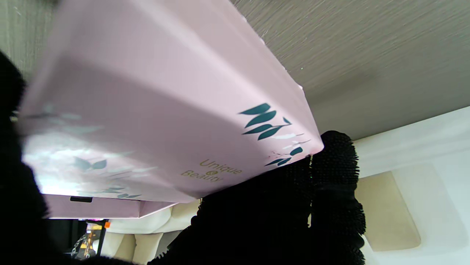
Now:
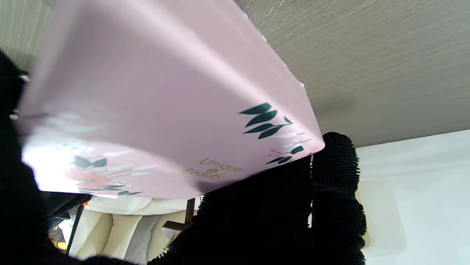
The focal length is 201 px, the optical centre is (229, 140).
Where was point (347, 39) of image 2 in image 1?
out of view
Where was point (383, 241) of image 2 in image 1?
[438, 235]
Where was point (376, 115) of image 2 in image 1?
[405, 86]
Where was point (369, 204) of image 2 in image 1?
[412, 193]
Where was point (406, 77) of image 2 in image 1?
[438, 28]
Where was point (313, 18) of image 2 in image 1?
out of view
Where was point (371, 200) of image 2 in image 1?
[413, 188]
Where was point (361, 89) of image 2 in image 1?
[383, 55]
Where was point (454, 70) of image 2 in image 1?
out of view
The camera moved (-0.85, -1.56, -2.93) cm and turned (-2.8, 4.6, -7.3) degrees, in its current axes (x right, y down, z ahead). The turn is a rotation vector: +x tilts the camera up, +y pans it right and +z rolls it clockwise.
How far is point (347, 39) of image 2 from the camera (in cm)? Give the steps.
In image 1: out of view, so can't triangulate
Estimated depth ~ 16.8 cm
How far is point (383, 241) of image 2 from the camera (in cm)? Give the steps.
In image 1: (438, 235)
Lens distortion: too large to triangulate
Estimated depth ~ 32.9 cm
